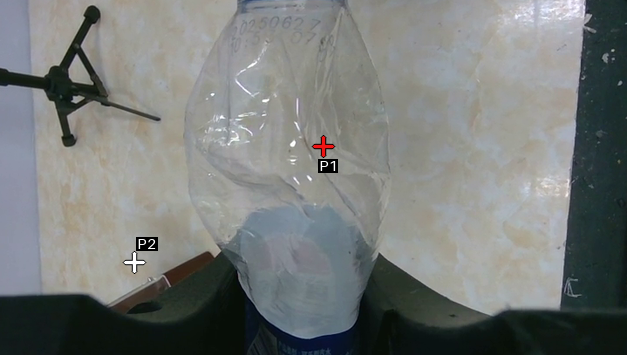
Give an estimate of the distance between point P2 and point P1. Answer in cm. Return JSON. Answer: {"result_cm": 48.5}
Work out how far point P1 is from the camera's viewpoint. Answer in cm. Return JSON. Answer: {"result_cm": 8.2}
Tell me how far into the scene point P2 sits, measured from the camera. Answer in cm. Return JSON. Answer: {"result_cm": 48.7}
